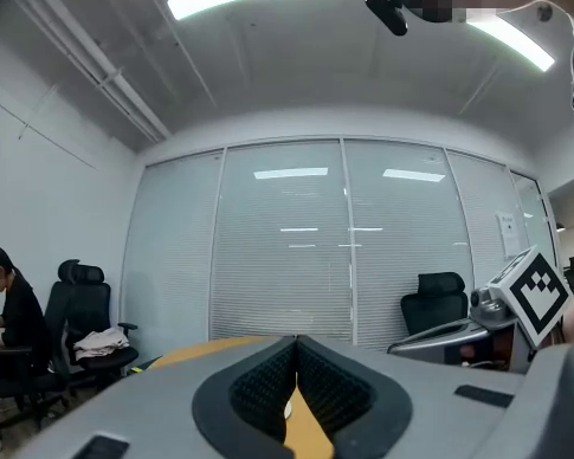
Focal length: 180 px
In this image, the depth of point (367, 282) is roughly 1.1m.
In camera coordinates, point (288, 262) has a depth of 1.2m.
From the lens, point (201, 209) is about 1.5m away.
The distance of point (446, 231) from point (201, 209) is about 2.0m.
